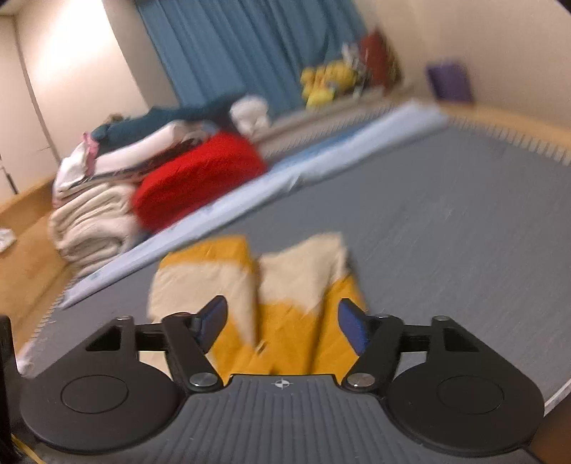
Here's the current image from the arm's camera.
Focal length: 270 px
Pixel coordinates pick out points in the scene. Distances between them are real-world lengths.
The distance separating pixel [111, 361] and pixel [409, 234] is roughly 47.3 cm.
Between pixel [452, 213] and pixel [453, 61], the greater distance from the camera belongs to pixel [453, 61].
Pixel [453, 61] and pixel [452, 213] are 118.4 cm apart.
Given pixel [409, 234] and pixel [103, 227], the farther one from the lens is pixel [103, 227].
Pixel [85, 200] and pixel [103, 227] are 20.1 cm apart.
The camera is separated from pixel [347, 58] by 158.0 cm.
Comparing pixel [111, 361] and pixel [85, 200], the smaller distance from the camera belongs to pixel [111, 361].
